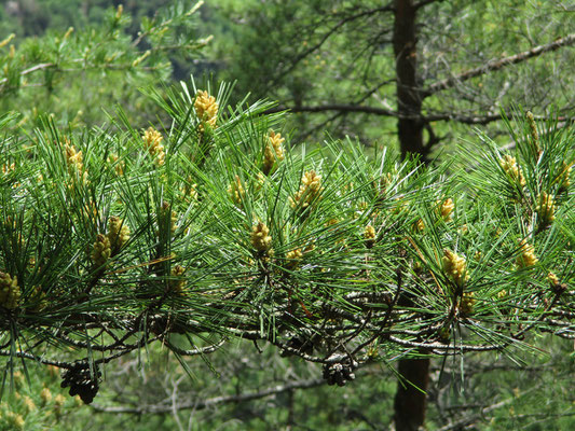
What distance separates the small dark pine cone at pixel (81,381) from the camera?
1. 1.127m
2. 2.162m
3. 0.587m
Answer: 1. 1.127m
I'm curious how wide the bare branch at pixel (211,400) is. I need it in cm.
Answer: 2.0cm
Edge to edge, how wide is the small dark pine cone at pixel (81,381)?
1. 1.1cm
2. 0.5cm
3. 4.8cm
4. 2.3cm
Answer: 3. 4.8cm
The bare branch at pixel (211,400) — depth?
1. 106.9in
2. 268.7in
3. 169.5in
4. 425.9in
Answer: 1. 106.9in
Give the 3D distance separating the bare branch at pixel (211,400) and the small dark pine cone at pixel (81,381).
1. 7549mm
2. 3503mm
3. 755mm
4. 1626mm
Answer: 4. 1626mm
